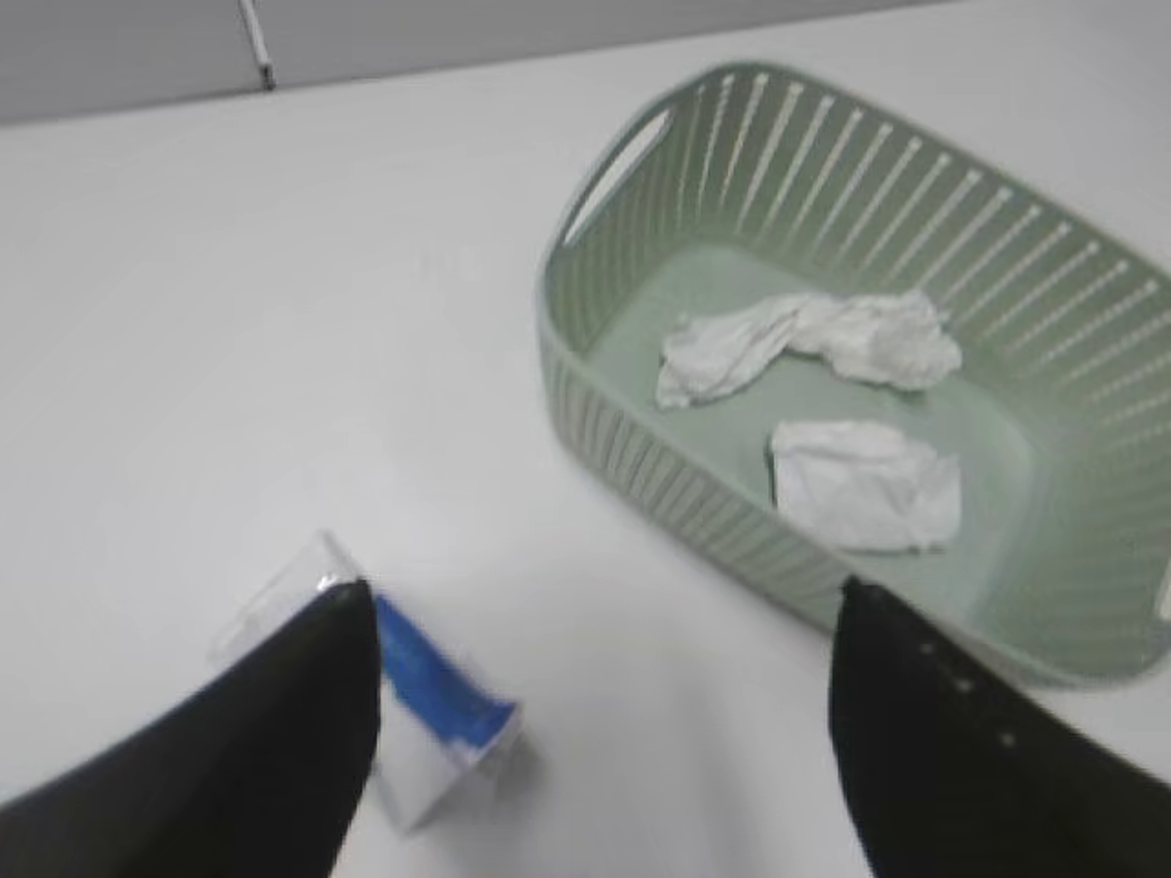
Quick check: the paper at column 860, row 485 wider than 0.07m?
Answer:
no
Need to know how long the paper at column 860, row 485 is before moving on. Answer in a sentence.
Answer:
A ruler laid along the paper at column 860, row 485 would read about 0.072m.
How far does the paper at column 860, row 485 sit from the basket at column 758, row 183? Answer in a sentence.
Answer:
distance from the basket at column 758, row 183 to the paper at column 860, row 485 is roughly 0.119m
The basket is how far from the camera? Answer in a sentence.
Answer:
The camera depth at the basket is 0.332m.
